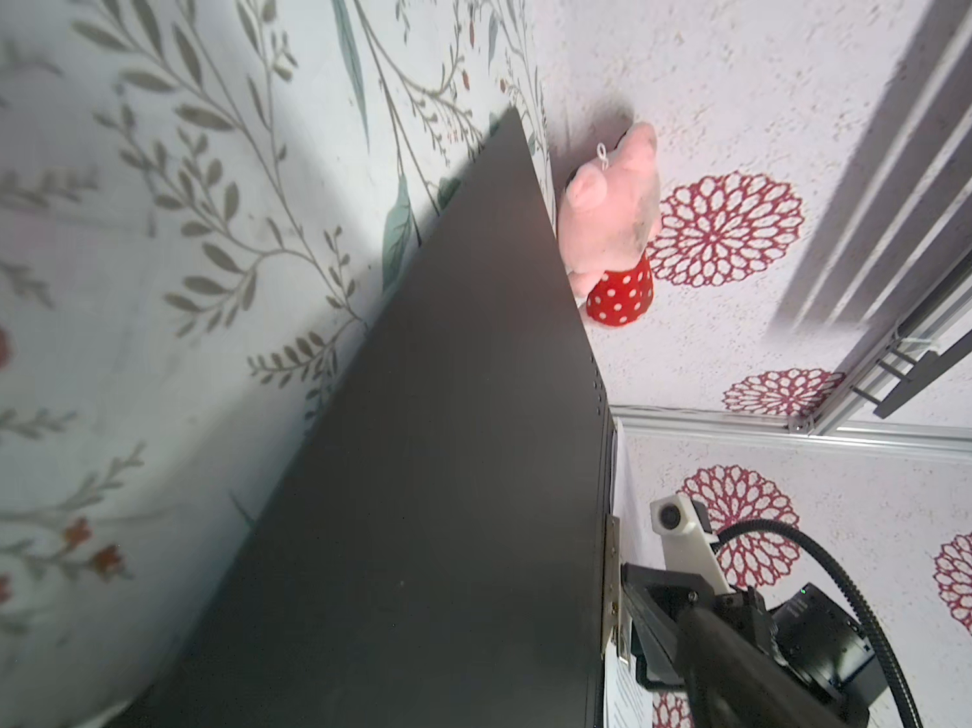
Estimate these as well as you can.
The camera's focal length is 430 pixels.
How far does the hand need to go straight ahead to be even with the pink plush pig at (610, 206)? Reply in plain English.
=> Estimated 35.8 cm.
Estimate how far the pink plush pig at (610, 206) sits to the left or right of the gripper tips. Reply in plain English.
=> About 12.7 cm to the right.
Up or down, and how much, to bring the fingers in line with the pink plush pig at (610, 206) in the wrist camera picture? Reply in plain English.
=> Approximately 4.8 cm up.
